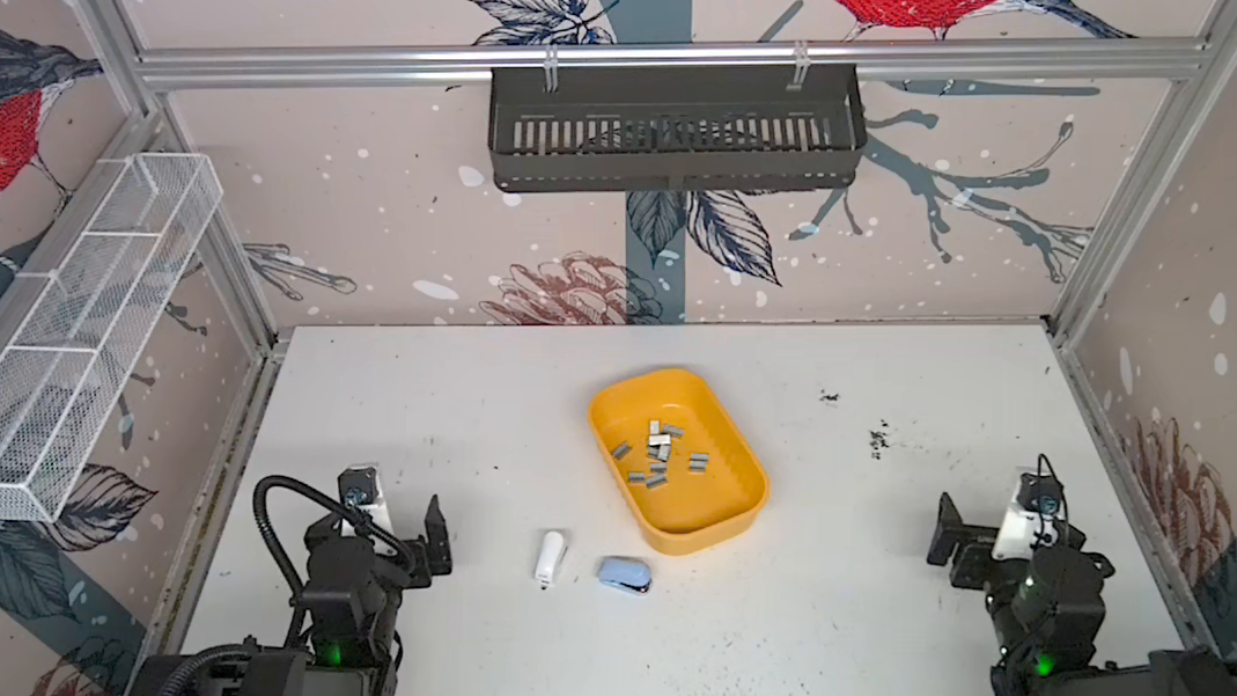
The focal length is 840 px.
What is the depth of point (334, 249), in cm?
117.3
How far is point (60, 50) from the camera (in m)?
0.855
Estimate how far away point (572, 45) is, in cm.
96.3
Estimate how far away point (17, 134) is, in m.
0.803
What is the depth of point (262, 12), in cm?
91.7
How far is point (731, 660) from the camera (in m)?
0.914
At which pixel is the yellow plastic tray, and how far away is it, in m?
(687, 474), 1.072 m
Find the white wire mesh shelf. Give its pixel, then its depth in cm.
(19, 440), 71.9 cm
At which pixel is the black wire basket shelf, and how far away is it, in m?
(583, 134), 1.080 m
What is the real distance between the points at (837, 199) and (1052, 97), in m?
0.273
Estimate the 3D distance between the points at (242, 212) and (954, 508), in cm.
95.6
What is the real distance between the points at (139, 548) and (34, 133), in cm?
46.1
